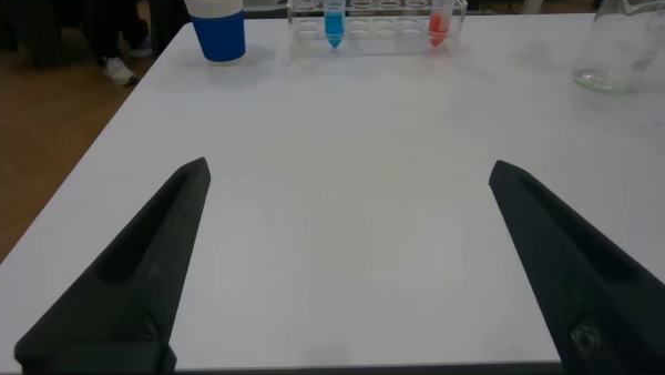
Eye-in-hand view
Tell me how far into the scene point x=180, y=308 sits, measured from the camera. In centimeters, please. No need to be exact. 24 cm
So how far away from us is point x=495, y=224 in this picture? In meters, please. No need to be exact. 0.29 m
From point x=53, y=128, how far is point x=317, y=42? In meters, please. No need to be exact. 1.70 m
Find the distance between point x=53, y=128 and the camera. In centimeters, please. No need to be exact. 164 cm
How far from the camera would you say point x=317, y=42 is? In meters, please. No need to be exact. 0.53 m
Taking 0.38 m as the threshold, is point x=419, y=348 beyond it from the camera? no
